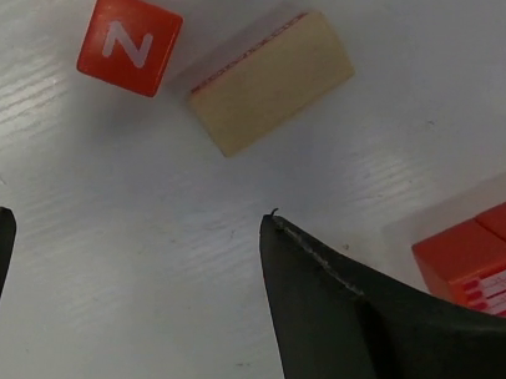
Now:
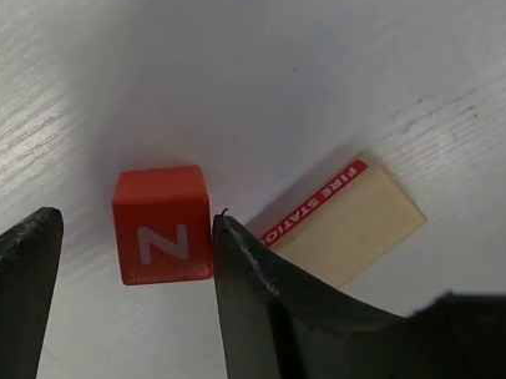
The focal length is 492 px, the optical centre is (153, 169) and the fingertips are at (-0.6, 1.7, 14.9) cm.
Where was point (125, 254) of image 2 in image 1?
[90, 44]
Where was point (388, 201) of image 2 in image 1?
[323, 47]
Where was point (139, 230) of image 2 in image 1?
[112, 23]
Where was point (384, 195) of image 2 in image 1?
[320, 40]
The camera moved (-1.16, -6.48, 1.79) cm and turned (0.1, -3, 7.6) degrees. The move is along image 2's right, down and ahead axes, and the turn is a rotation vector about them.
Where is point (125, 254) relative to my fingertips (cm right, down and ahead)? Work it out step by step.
Same point in image 1: (90, 44)
Lens distortion: small
Without the rotation = (90, 44) rotated by (-0.1, 3, -7.6) degrees = (100, 53)
Shift in y = 53 - 254 = -201 px
Pixels from centre = 53 - 169 = -116 px
Depth = (focal length * move down - pixels from centre * move ahead) / shift = (492 * (-6.48) - (-116) * 1.79) / (-201) = (-3188.16 - (-207.64)) / (-201) = -2980.52 / (-201) = 14.8 cm
Right of the camera = (x - centre x) * depth / focal length = (125 - 153) * 14.8 / 492 = -0.8 cm
Down from the camera = (y - centre y) * depth / focal length = (254 - 169) * 14.8 / 492 = 2.6 cm
From the fingertips = (right, down, depth) - fingertips = (-0.8, 2.6, 14.8) - (-0.6, 1.7, 14.9) = (-0.2, 0.9, -0.1) cm
Between the fingers? yes
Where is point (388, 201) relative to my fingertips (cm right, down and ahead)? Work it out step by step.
Same point in image 1: (323, 47)
Lens distortion: small
Without the rotation = (323, 47) rotated by (-0.1, 3, -7.6) degrees = (334, 22)
Shift in y = 22 - 201 = -179 px
Pixels from centre = 22 - 169 = -147 px
Depth = (focal length * move down - pixels from centre * move ahead) / shift = (492 * (-6.48) - (-147) * 1.79) / (-179) = (-3188.16 - (-263.13)) / (-179) = -2925.03 / (-179) = 16.3 cm
Right of the camera = (x - centre x) * depth / focal length = (388 - 153) * 16.3 / 492 = 7.8 cm
Down from the camera = (y - centre y) * depth / focal length = (201 - 169) * 16.3 / 492 = 1.1 cm
From the fingertips = (right, down, depth) - fingertips = (7.8, 1.1, 16.3) - (-0.6, 1.7, 14.9) = (8.4, -0.6, 1.4) cm
Between the fingers? no
